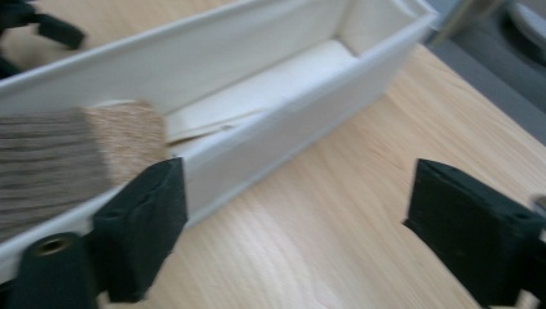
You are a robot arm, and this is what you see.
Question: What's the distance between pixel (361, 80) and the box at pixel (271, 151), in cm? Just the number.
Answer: 10.1

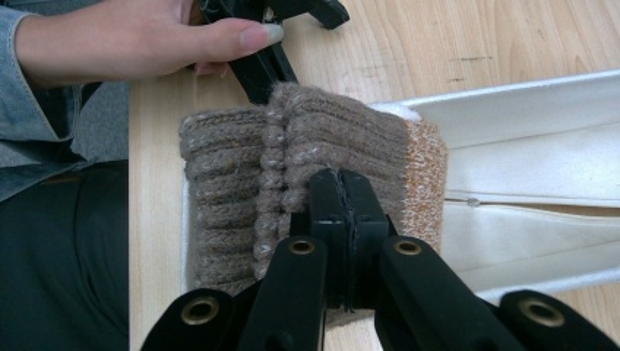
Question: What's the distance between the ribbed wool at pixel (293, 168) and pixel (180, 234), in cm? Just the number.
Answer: 18.4

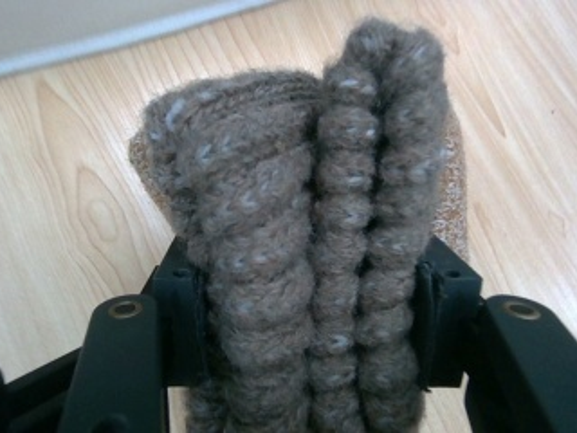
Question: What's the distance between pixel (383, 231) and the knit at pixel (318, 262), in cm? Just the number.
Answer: 1.4

